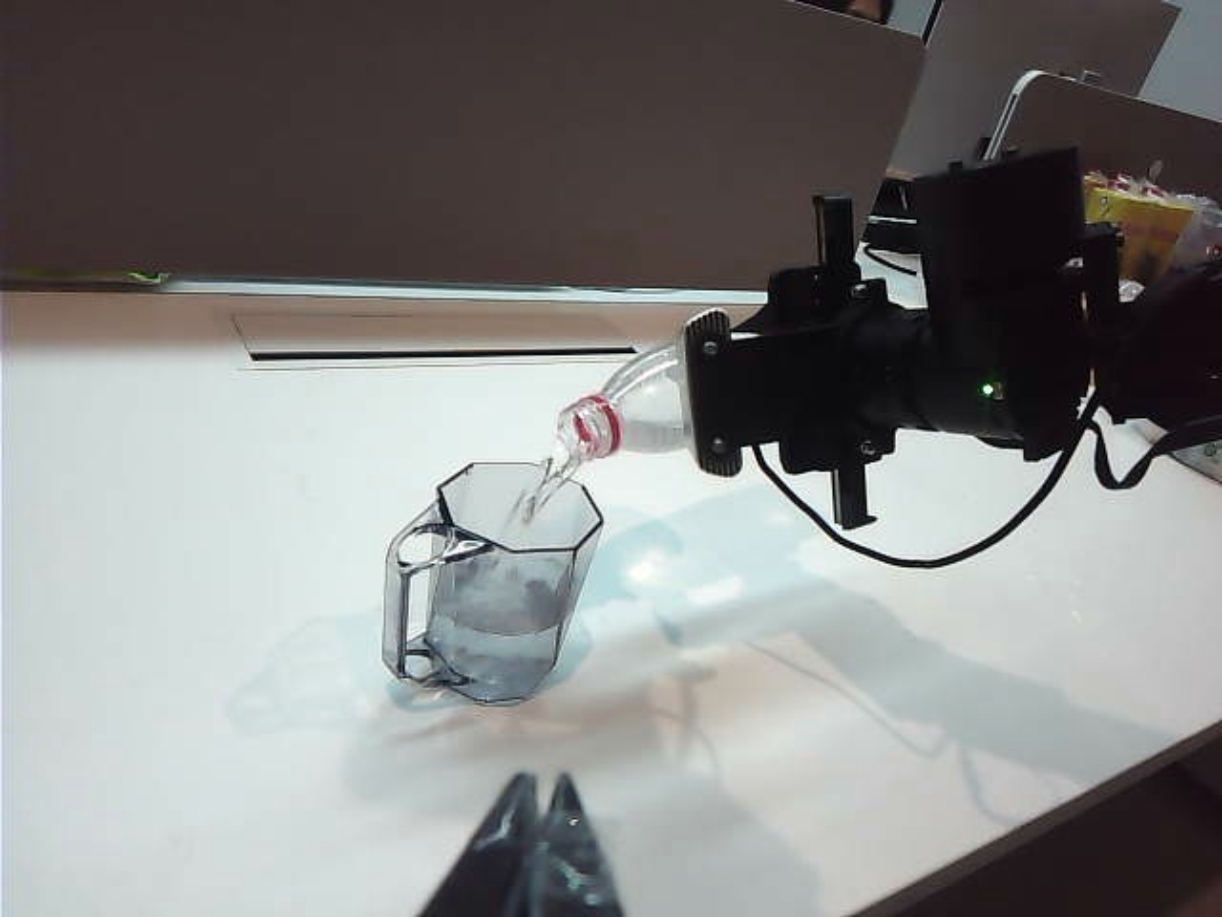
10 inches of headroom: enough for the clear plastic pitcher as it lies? yes
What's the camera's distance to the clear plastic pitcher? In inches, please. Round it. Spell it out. sixteen inches
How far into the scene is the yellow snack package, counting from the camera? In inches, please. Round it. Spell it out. forty-eight inches
